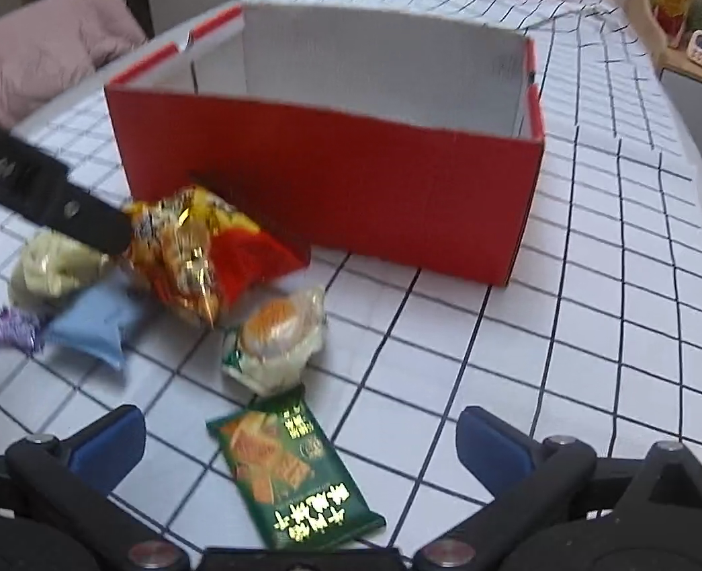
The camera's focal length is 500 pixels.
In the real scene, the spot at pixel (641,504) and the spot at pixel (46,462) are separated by 10.0 centimetres, point to point.
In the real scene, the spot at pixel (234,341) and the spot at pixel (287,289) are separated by 6.8 centimetres, point to point.
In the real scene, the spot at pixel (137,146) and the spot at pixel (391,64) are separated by 24.9 centimetres, point to point.
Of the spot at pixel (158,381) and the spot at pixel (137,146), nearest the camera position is the spot at pixel (158,381).
